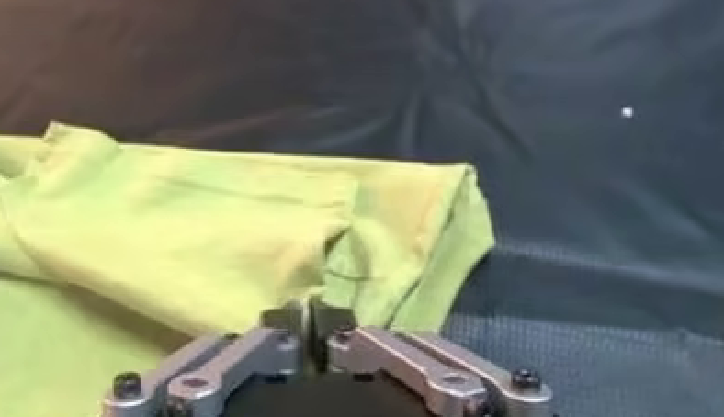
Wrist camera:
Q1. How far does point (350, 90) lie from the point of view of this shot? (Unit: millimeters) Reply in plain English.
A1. The camera is 351 millimeters from point (350, 90).

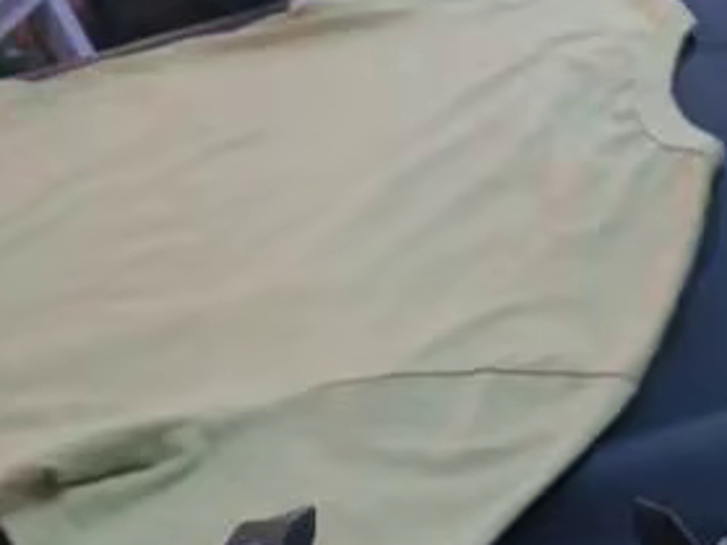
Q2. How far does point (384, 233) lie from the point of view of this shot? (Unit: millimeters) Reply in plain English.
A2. The camera is 372 millimeters from point (384, 233).

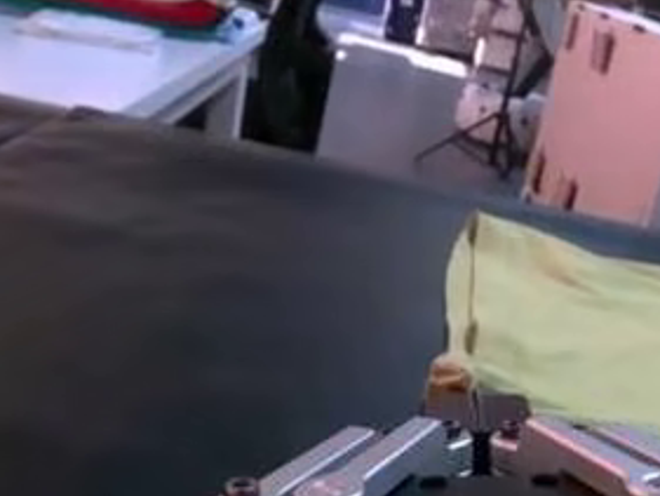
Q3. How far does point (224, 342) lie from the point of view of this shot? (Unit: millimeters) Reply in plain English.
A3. The camera is 326 millimeters from point (224, 342).

